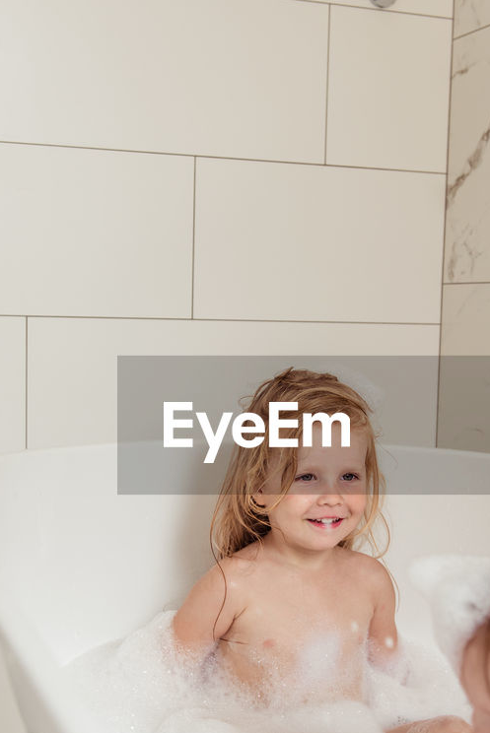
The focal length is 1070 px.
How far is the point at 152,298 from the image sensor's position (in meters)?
1.77

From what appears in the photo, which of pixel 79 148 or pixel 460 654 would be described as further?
pixel 79 148

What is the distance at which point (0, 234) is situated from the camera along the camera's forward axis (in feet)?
5.53

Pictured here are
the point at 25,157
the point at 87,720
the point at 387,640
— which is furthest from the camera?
the point at 25,157

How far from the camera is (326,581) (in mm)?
1449

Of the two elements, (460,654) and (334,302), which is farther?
(334,302)

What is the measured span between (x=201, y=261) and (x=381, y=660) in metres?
0.73

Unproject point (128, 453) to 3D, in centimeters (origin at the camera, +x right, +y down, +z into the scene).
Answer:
(-17, 13, 159)

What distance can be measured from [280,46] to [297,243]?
327mm

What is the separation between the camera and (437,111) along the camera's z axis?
1.94 meters

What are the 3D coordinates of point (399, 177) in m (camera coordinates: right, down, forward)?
(0.27, -0.33, 1.92)

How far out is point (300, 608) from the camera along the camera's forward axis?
142 cm

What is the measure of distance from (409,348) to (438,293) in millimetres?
115

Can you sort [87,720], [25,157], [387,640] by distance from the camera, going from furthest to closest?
[25,157] > [387,640] > [87,720]

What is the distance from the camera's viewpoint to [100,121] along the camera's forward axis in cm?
173

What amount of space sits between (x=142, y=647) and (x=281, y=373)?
0.50m

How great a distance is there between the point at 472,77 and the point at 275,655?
1068mm

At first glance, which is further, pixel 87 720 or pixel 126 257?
pixel 126 257

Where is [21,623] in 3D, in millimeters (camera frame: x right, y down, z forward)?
(-161, 185, 763)

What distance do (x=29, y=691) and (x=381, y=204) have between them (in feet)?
4.56

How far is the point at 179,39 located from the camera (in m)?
1.77

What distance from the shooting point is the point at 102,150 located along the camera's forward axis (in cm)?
173

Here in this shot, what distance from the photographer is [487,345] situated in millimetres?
1826
